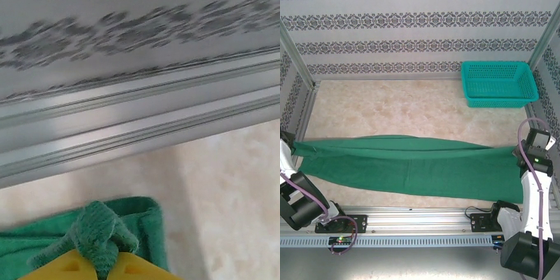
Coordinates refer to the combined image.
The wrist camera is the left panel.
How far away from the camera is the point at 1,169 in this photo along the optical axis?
0.221 metres

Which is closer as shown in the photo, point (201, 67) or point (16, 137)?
point (16, 137)

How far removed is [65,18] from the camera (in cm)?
13.7

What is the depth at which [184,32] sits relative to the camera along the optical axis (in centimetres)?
21.6

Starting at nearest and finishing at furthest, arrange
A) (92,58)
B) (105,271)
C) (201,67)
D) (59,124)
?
(105,271)
(92,58)
(59,124)
(201,67)

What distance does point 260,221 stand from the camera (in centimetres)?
30.9

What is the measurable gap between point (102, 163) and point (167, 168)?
5.7 cm

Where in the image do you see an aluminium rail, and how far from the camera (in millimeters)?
[90, 140], 253 millimeters

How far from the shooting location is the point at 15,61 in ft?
0.565

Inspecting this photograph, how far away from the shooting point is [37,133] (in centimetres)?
26.3

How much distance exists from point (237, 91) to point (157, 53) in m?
0.122

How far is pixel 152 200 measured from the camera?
260 mm

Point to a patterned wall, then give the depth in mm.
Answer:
(90, 33), 164 mm

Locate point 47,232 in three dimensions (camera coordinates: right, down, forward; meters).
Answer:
(-0.065, 0.065, 0.219)

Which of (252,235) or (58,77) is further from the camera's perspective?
(252,235)

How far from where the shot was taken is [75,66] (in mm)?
221

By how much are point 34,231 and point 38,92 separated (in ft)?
0.383

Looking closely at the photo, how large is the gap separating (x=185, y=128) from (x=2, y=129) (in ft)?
0.508

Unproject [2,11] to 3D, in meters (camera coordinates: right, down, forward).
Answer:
(-0.049, -0.047, 0.113)
